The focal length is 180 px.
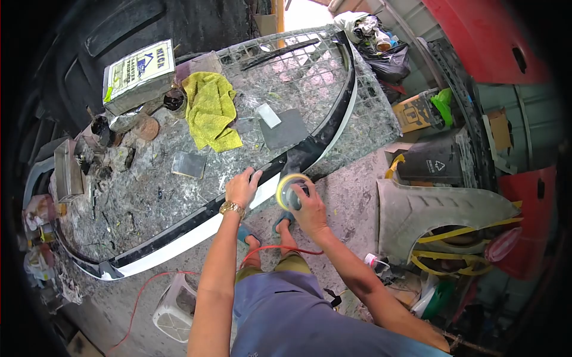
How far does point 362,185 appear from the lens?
5.292 ft

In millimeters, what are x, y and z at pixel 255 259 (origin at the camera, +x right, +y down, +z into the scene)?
(-217, 453, 995)

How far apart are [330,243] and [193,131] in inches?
20.13

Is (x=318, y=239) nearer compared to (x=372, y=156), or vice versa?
(x=318, y=239)

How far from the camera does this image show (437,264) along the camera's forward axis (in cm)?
145.2

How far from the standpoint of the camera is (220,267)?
29.6 centimetres

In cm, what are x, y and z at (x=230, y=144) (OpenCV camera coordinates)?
(-19.0, -11.8, 53.5)

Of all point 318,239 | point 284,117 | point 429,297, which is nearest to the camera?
point 318,239

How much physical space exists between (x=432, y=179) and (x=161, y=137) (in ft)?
6.812

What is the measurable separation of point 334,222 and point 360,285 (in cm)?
116.4

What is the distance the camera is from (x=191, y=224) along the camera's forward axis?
0.465 metres

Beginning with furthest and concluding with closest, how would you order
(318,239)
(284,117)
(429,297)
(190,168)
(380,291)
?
(429,297), (284,117), (190,168), (318,239), (380,291)

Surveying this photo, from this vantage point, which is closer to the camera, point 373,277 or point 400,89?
point 373,277

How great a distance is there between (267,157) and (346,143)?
285 mm

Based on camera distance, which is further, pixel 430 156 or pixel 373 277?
pixel 430 156

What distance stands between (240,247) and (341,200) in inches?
36.43

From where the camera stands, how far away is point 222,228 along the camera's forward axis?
38.2cm

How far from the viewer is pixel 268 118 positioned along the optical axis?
1.794ft

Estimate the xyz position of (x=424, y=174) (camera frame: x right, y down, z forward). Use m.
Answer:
(1.287, -0.075, 1.428)

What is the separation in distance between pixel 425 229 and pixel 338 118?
1313 mm

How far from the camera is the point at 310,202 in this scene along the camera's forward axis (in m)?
0.463

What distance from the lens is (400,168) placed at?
167.5 centimetres

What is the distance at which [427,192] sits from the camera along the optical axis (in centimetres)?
121.8
